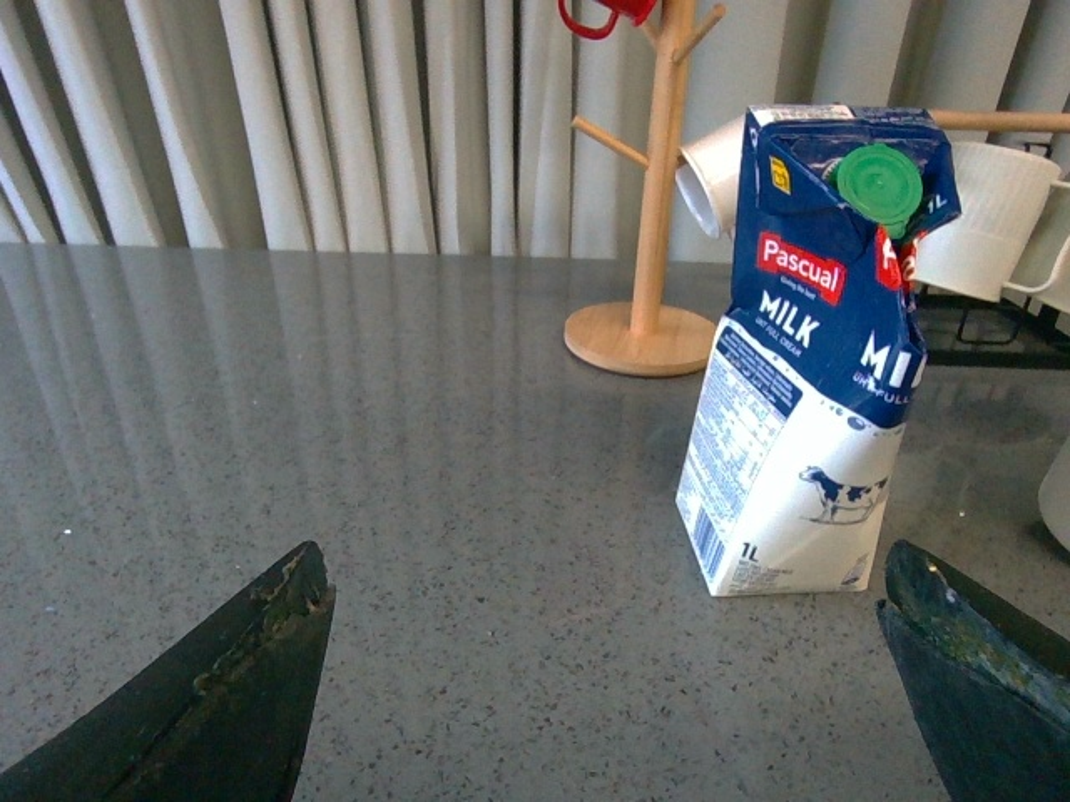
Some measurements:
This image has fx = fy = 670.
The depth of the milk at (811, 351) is 25.4 centimeters.
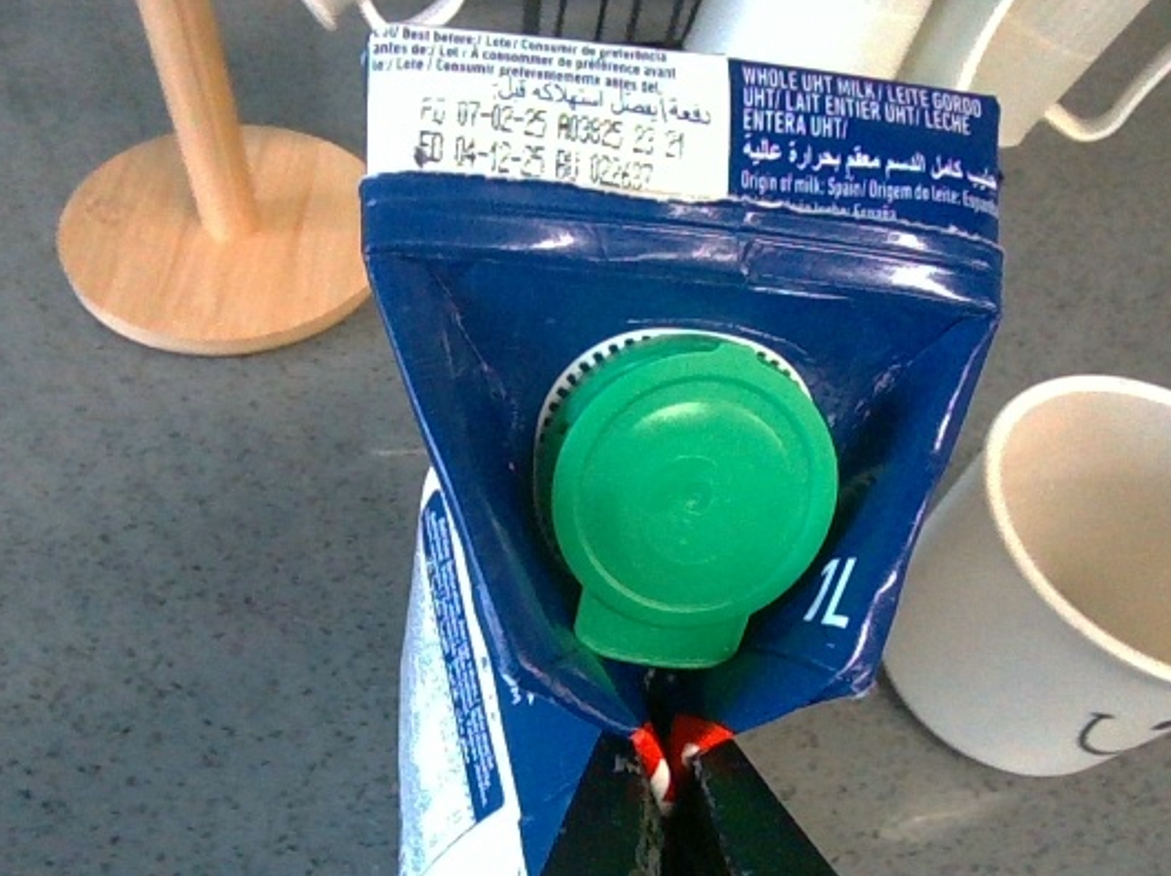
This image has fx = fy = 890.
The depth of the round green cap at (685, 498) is 8.8 centimeters.
